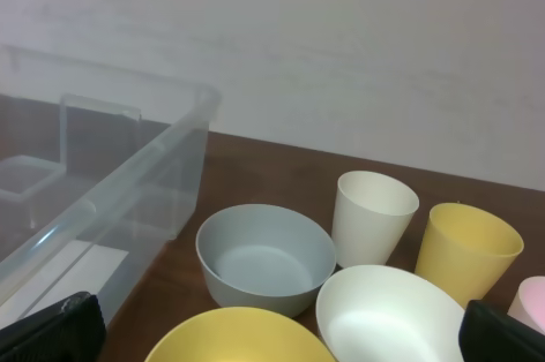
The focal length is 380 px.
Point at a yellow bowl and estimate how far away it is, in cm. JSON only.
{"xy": [239, 354], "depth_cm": 26.2}
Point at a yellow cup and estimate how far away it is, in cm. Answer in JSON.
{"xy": [465, 256], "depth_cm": 29.5}
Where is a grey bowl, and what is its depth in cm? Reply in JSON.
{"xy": [264, 248], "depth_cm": 38.0}
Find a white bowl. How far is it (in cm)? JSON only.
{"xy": [388, 315], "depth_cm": 31.9}
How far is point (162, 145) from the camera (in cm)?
25.8
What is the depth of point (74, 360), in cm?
8.5
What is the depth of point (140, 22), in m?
0.548
